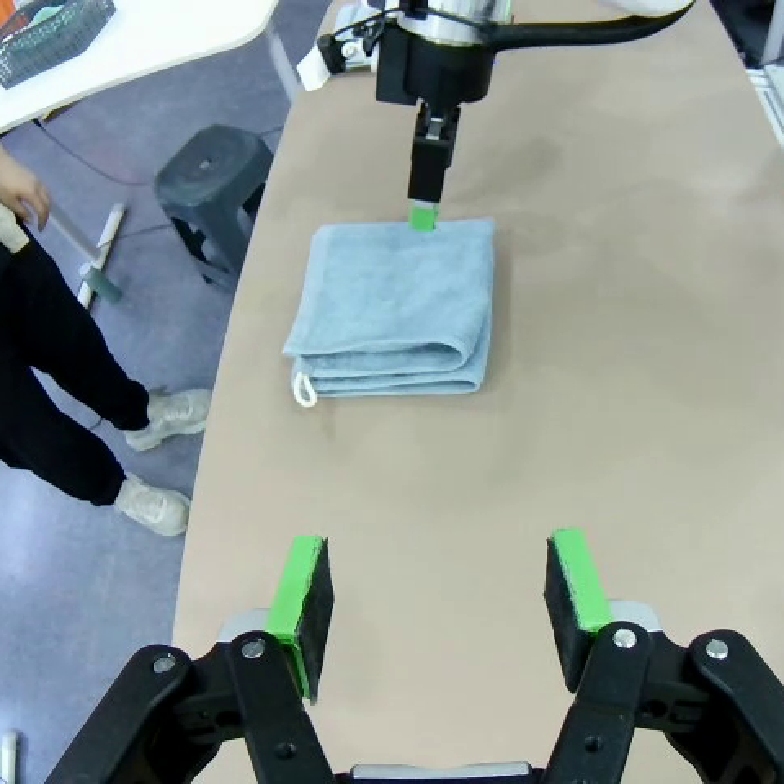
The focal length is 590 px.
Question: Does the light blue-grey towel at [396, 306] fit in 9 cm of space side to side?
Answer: No

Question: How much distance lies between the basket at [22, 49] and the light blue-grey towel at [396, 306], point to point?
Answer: 114.3 cm

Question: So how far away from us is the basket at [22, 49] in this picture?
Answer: 87.5 cm

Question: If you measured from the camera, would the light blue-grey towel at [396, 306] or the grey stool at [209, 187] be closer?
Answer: The light blue-grey towel

